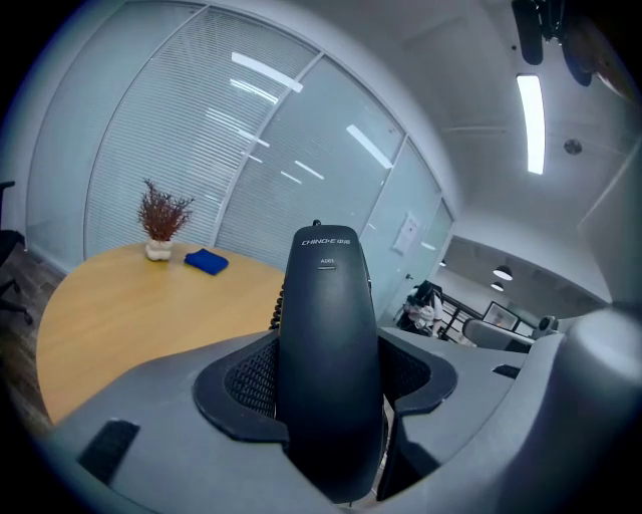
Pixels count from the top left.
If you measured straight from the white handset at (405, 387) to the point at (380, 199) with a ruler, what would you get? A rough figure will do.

not visible

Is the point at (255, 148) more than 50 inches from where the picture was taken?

no

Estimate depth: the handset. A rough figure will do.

~3 inches

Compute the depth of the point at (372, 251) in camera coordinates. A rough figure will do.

~59 inches

